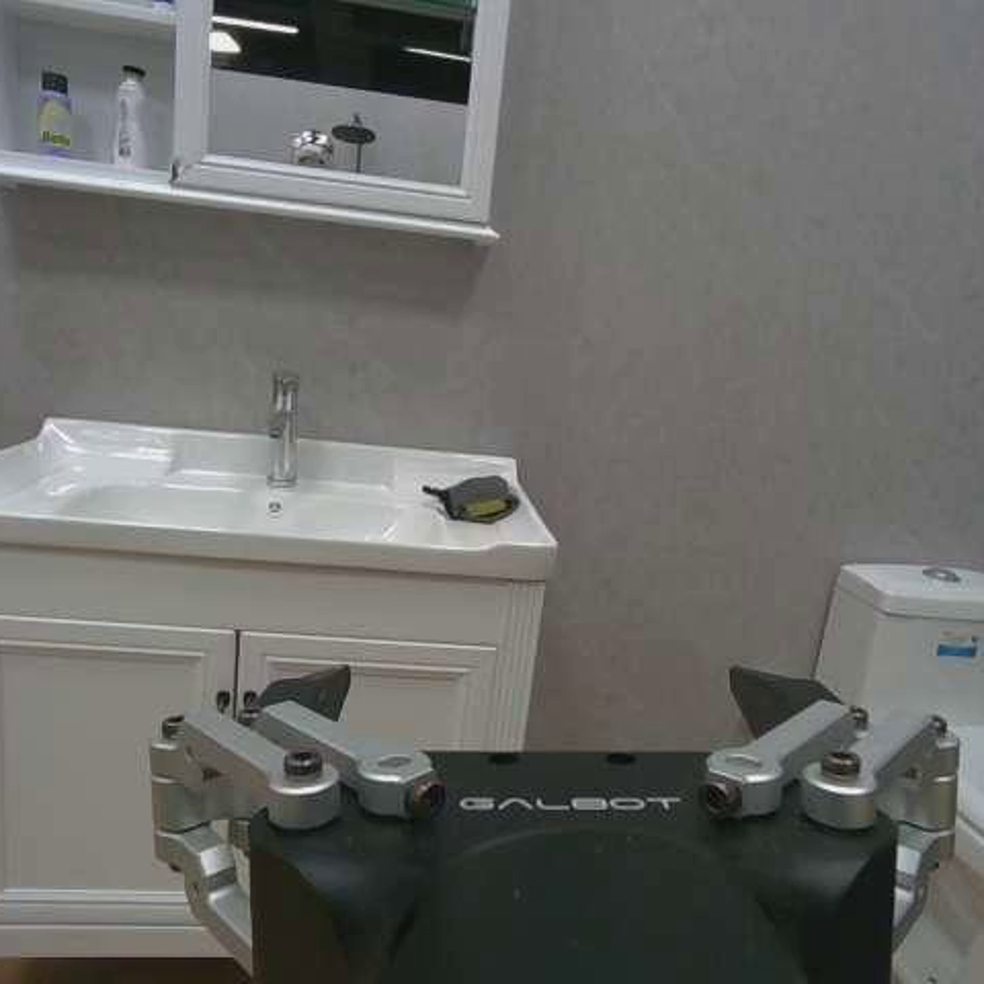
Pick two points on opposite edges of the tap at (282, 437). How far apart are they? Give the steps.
Actual span ≈ 18.0 cm
Edges: (282, 487), (284, 372)
Apparent span = √((284 - 282)² + (487 - 372)²) = 115 px
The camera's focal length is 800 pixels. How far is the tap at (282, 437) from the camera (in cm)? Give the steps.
Depth = focal length · actual span / apparent span = 800 · 18.0 / 115 = 125.2 cm
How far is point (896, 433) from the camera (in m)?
1.353
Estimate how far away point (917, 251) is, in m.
1.292
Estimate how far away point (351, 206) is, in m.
1.132
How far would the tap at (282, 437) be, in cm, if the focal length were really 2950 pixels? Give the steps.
Depth = focal length · actual span / apparent span = 2950 · 18.0 / 115 = 461.7 cm
